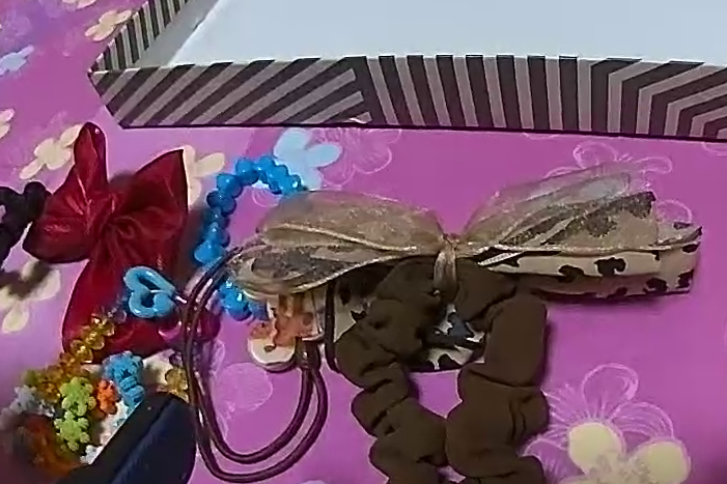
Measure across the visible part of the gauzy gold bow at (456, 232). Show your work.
True span: about 13.1 cm
Opposite edges: (254, 235), (700, 229)
Span in pixels = sqrt((700 - 254)^2 + (235 - 229)^2) = 446 px
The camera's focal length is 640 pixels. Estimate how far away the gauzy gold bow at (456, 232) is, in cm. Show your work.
Distance = focal length * true span / span in pixels = 640 * 13.1 / 446 = 18.8 cm
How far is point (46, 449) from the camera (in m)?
0.170
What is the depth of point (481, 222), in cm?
18.2
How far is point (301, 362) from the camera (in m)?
0.193
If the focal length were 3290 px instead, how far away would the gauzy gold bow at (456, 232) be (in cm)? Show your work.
Distance = focal length * true span / span in pixels = 3290 * 13.1 / 446 = 96.6 cm
